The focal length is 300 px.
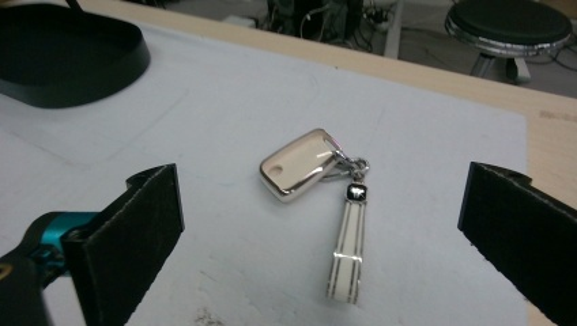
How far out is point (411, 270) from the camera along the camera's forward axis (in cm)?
18.6

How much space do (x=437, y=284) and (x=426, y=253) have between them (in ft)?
0.067

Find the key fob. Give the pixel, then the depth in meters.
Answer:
(300, 166), 0.228 meters

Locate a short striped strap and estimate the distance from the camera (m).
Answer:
(347, 245), 0.191 m

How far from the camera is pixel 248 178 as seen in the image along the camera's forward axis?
24.1 centimetres

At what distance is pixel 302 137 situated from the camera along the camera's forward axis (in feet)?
0.798

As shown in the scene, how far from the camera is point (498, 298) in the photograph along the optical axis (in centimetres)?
17.4

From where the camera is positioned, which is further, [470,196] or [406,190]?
[406,190]

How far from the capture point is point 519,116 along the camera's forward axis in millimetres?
278

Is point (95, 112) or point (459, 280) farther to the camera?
point (95, 112)

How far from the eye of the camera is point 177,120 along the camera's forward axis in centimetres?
29.4

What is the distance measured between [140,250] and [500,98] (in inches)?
15.19

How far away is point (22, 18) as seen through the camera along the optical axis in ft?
1.457

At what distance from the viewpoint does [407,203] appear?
0.219 m

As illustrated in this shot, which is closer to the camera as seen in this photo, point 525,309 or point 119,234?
point 119,234

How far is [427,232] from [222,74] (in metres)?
0.271

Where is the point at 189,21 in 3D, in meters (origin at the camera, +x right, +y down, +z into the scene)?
(-0.162, -0.238, 0.488)

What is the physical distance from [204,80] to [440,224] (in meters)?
0.278

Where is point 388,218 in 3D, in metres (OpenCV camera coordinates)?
(0.073, 0.039, 0.212)
